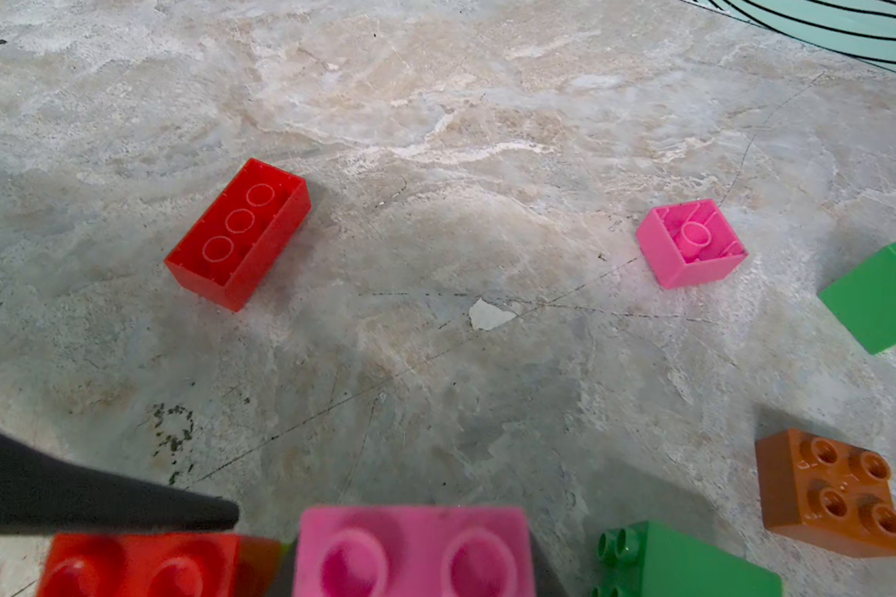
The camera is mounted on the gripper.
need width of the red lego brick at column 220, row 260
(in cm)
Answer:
Roughly 3.7 centimetres.
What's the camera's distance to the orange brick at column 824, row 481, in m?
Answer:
It's 0.163 metres away.
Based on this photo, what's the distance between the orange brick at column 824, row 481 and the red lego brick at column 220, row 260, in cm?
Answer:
Close to 24.2 centimetres.
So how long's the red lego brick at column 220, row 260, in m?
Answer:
About 0.067 metres, I think.
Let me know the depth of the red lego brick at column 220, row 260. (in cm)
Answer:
Roughly 19.7 centimetres from the viewpoint.
